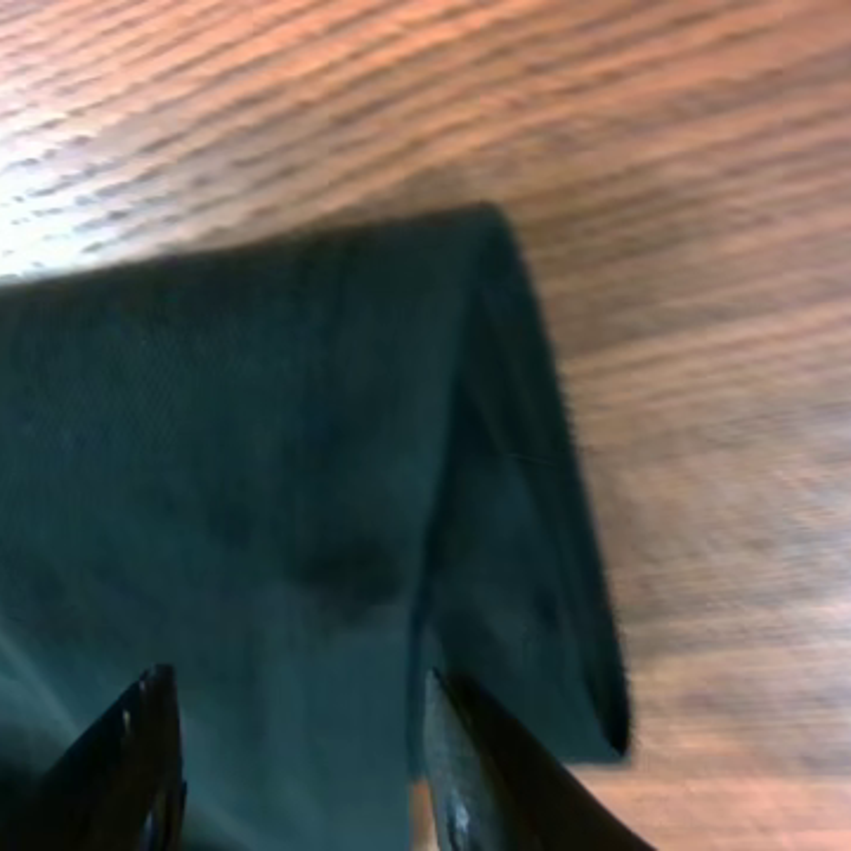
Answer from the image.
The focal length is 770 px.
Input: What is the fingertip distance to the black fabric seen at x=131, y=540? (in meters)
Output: 0.041 m
